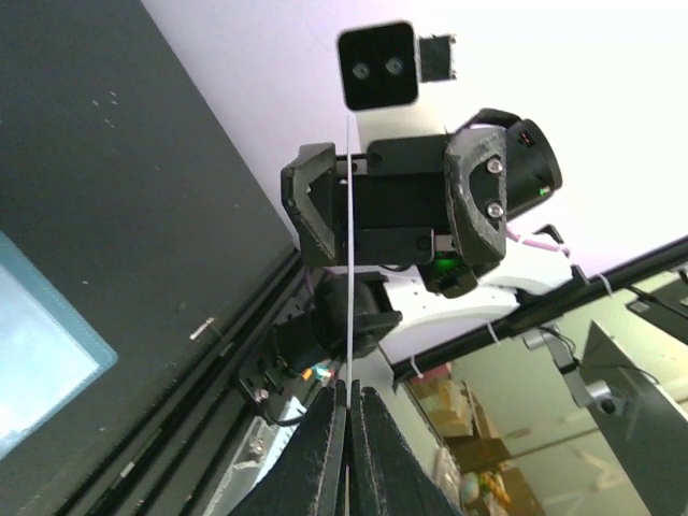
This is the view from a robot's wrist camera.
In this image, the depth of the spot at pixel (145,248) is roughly 0.400 m.
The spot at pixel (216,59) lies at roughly 0.712 m from the camera.
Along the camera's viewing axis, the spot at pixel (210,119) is 0.655 m out.
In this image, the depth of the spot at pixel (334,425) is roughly 0.073 m.
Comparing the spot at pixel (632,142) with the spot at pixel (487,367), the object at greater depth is the spot at pixel (487,367).
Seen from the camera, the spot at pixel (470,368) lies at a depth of 3.456 m.
